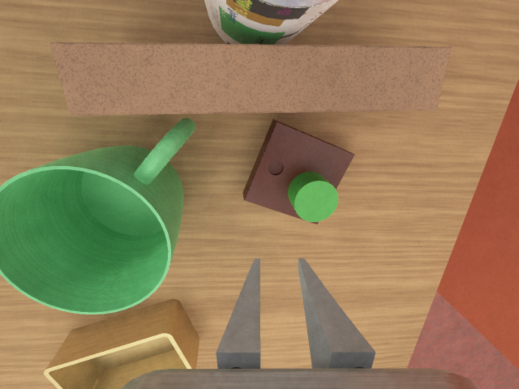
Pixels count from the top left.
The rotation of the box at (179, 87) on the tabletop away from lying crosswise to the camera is 0 deg.
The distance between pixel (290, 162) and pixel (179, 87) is 10.8 cm.
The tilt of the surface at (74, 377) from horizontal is 90 deg.
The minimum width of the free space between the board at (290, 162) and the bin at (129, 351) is 13.2 cm.
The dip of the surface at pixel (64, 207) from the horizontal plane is 83 deg.
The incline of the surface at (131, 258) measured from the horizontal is 85 deg.
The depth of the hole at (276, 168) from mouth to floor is 0.4 cm.
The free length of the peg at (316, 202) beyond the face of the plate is 2.3 cm.
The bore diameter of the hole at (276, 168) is 1.2 cm.
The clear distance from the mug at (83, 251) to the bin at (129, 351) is 7.3 cm.
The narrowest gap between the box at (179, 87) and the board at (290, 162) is 1.1 cm.
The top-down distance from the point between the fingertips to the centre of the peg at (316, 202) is 3.9 cm.
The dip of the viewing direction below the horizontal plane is 67 deg.
